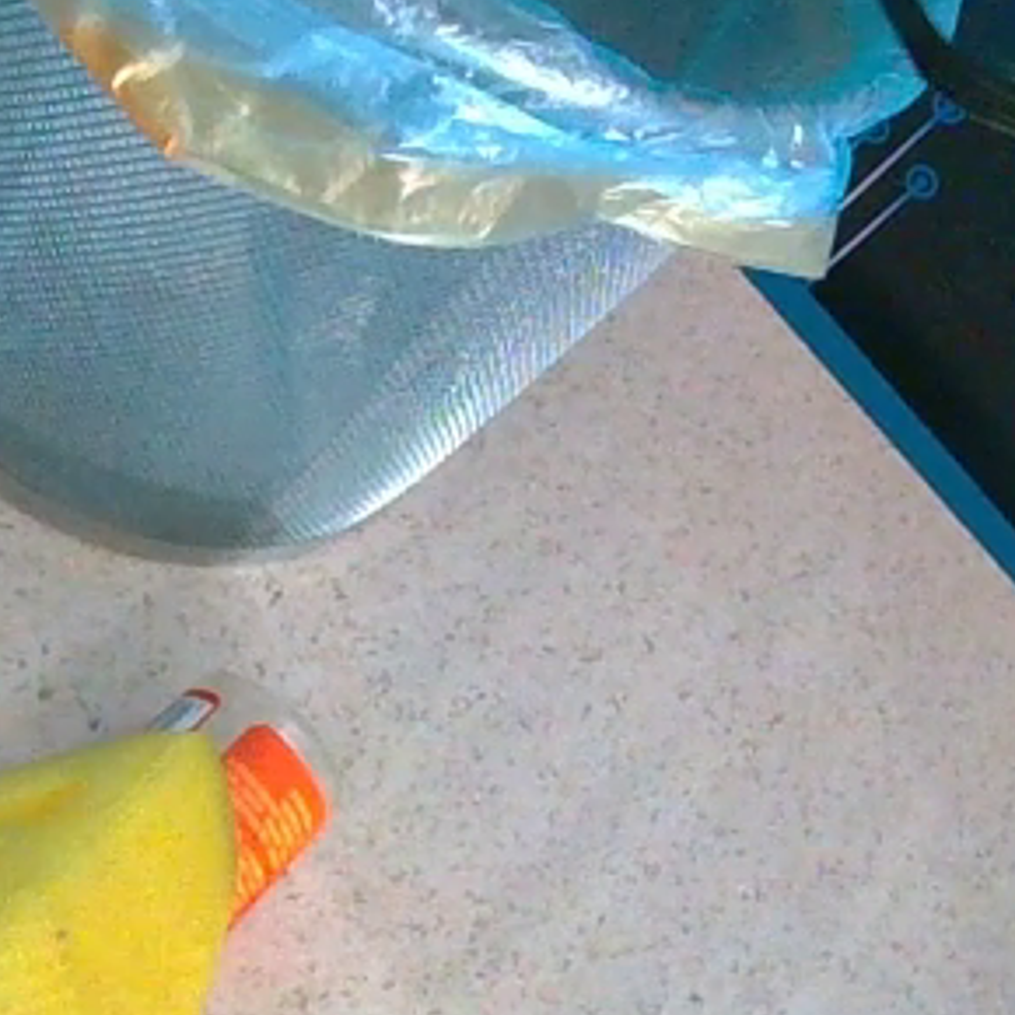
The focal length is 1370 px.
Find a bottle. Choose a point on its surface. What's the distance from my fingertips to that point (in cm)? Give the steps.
Where the fingertips would meet: pixel (721, 813), depth ≈ 9.3 cm
Bottle: pixel (271, 761), depth ≈ 38.1 cm
Forward = object depth − fingertip depth = 38.1 − 9.3 = 28.8 cm
Right of the fingertips ≈ -12.3 cm
Down from the fingertips ≈ 9.2 cm
Total distance = √(forward² + right² + down²) = √(28.8² + (-12.3)² + 9.2²) = 32.6 cm
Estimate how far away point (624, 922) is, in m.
0.48
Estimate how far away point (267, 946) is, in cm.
41.4
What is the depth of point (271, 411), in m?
0.38
